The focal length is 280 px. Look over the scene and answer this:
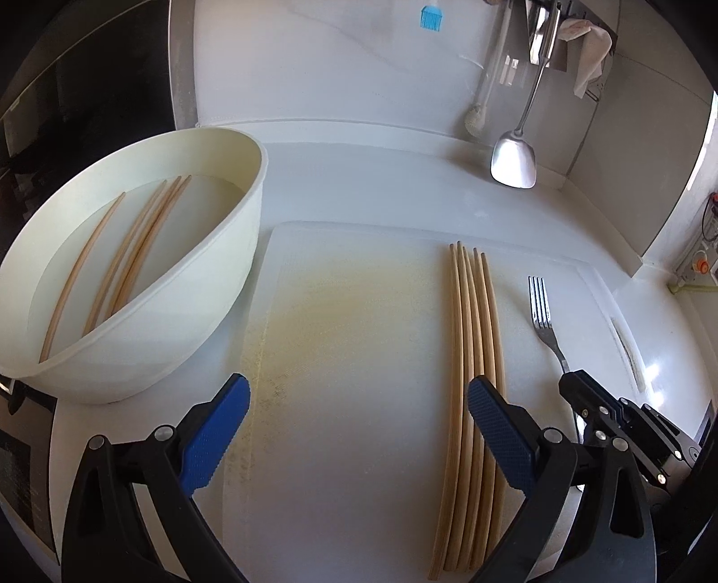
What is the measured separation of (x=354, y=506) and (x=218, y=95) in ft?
1.701

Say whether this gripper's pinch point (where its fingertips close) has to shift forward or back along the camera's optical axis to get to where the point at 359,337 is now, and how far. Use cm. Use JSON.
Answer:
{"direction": "forward", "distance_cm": 3.6}

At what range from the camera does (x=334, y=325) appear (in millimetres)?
169

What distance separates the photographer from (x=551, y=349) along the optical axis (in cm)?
17.6

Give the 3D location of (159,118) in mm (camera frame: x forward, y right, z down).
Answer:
(247, -282, -257)

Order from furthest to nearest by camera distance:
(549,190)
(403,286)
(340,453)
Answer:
(549,190) → (403,286) → (340,453)

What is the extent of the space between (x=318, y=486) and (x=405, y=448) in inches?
1.92

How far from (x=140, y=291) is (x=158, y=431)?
13.5cm

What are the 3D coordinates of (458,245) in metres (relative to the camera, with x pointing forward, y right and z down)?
(0.231, 0.089, -0.048)

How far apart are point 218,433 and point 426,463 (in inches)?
4.01

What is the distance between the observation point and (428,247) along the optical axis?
0.229m

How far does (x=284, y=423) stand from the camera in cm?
12.8

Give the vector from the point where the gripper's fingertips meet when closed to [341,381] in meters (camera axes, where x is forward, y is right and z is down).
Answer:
(0.016, -0.009, 0.010)

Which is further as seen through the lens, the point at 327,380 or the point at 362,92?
the point at 362,92

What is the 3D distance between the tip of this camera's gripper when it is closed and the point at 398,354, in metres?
0.039

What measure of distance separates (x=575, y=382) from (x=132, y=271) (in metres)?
0.325

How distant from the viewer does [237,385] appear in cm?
9.6

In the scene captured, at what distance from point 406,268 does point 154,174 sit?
307 mm

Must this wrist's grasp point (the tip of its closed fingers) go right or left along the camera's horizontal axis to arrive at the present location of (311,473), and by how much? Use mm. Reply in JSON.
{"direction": "left", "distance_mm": 23}

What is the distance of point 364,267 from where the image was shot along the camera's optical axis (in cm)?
20.4

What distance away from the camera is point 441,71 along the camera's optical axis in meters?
0.311

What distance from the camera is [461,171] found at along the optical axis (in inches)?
15.31

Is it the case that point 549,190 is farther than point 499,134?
Yes

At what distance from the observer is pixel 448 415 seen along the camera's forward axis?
0.457ft

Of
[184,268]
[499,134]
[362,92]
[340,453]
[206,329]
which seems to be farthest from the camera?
[499,134]

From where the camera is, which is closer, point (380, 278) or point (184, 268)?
point (184, 268)

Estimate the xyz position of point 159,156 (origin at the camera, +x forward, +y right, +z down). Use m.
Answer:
(0.222, -0.230, -0.165)
